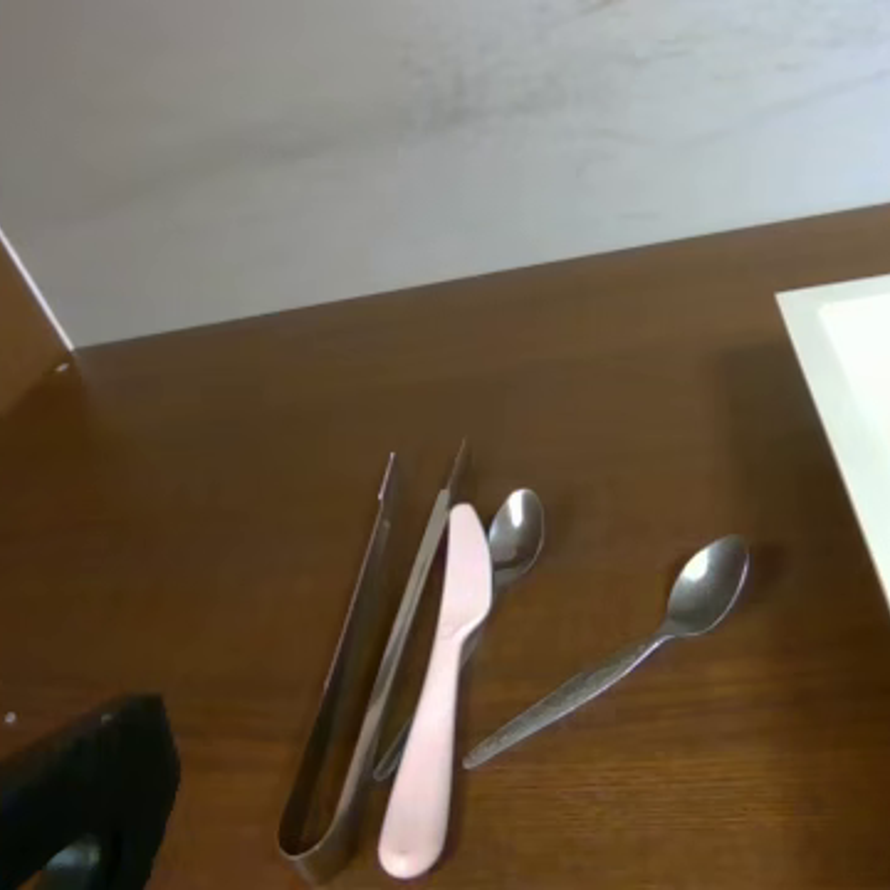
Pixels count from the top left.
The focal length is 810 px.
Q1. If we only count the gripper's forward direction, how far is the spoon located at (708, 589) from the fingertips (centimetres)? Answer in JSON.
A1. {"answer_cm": 18.2}

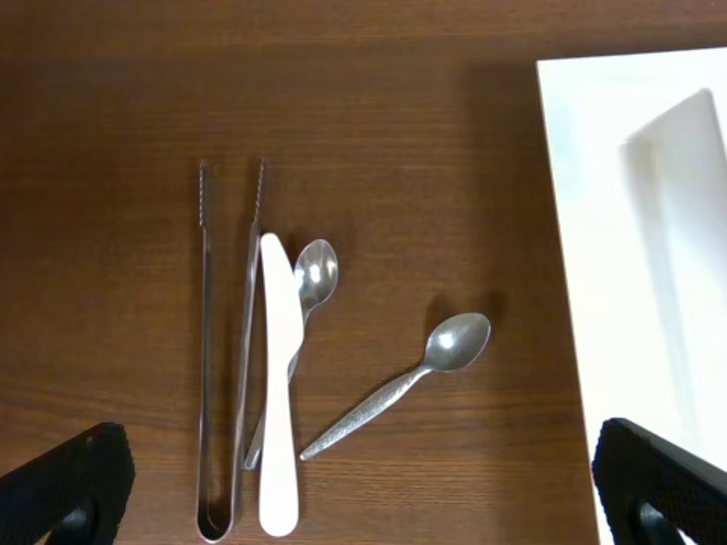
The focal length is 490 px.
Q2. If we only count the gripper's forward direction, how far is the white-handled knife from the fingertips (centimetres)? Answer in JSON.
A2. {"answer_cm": 19.2}

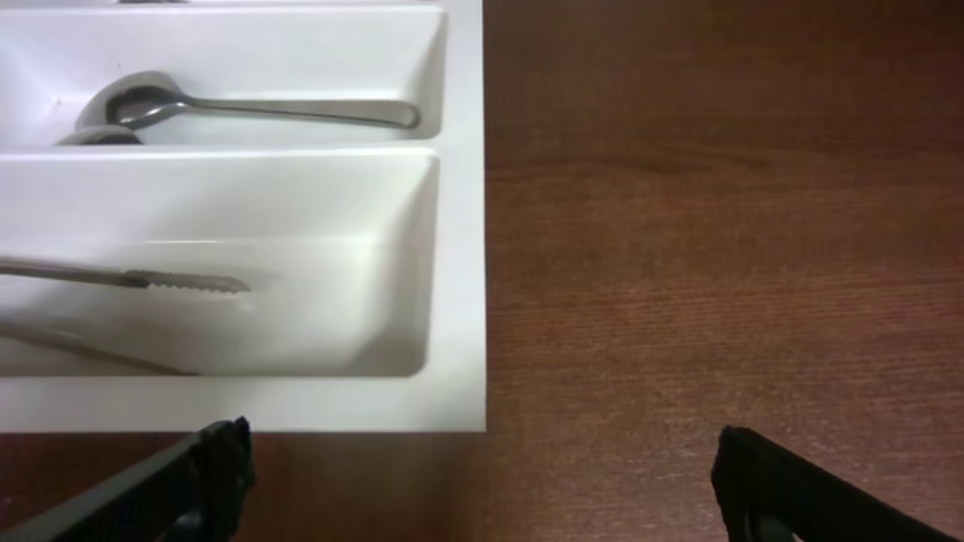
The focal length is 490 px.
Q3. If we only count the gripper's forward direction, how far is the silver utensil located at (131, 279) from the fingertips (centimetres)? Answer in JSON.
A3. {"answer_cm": 13.0}

